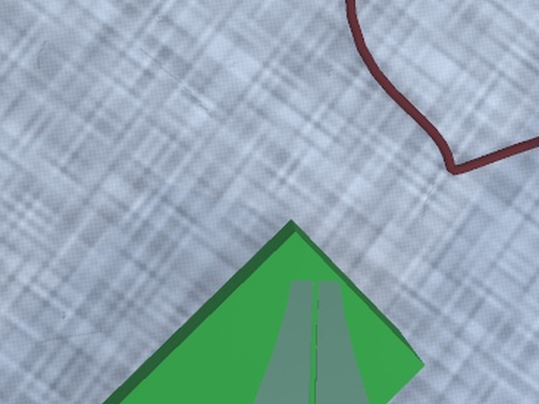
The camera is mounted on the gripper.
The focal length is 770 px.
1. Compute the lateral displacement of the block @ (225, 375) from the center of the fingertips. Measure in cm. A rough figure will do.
3 cm to the left
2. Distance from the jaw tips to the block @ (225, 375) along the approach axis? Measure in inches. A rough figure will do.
3 in
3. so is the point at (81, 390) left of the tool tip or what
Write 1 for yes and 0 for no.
1
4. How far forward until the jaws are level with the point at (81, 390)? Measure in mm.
109 mm
